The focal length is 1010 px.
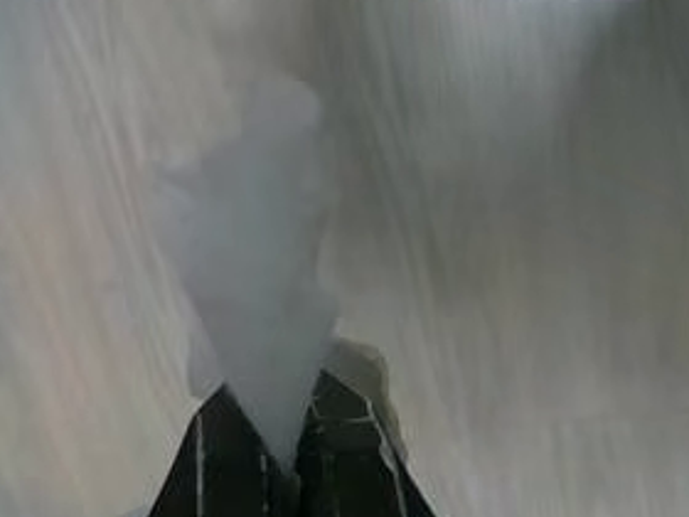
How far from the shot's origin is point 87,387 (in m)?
0.71

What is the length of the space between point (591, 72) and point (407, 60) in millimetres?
103

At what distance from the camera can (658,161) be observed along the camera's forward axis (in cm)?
60.9

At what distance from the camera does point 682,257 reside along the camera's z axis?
0.63m

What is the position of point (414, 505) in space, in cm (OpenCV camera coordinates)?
(0.5, 2.0, 8.0)

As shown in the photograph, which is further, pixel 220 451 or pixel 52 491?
pixel 52 491

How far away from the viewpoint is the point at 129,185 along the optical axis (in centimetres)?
64.4

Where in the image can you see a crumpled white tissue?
(254, 267)

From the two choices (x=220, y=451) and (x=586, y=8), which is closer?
(x=220, y=451)

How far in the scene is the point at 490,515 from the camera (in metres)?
0.69

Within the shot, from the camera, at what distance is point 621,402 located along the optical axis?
661mm

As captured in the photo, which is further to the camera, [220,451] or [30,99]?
[30,99]

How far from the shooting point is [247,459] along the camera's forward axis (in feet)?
0.27

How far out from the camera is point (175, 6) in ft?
1.96

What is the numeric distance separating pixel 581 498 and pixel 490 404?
0.09m

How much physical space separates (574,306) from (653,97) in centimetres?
13.5

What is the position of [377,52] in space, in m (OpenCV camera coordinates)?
(0.017, -0.120, 0.596)

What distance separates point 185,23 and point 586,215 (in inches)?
10.49
